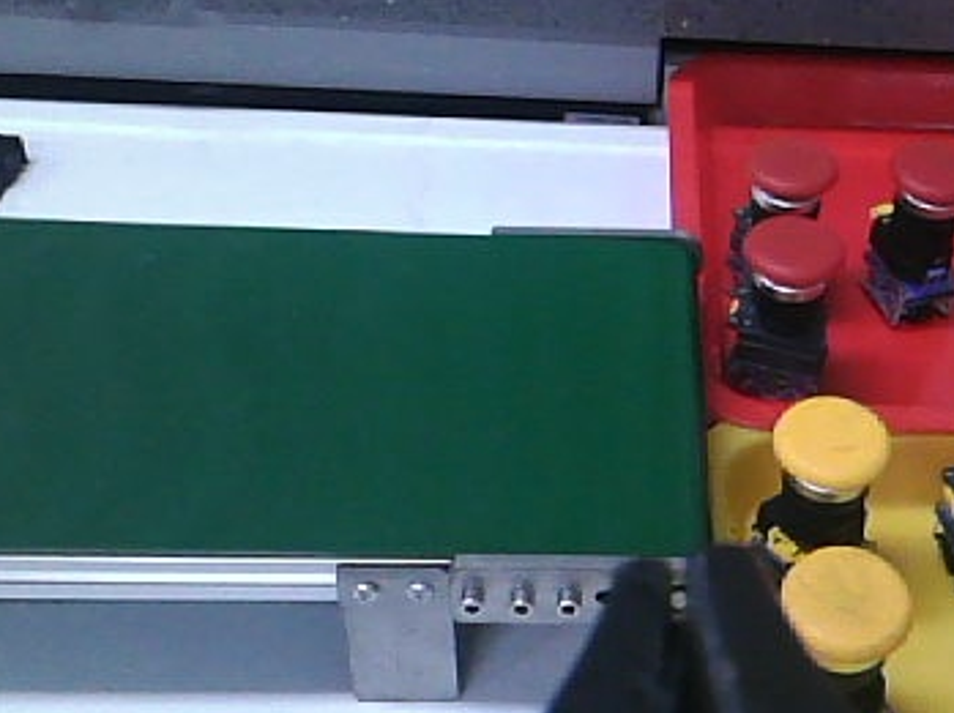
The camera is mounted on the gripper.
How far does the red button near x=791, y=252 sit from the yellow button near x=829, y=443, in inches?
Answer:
3.7in
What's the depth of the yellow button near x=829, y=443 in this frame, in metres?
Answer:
0.427m
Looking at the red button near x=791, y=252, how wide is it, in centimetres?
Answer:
3.5cm
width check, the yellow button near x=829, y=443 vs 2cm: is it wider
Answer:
yes
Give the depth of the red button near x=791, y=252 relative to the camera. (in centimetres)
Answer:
49.5cm
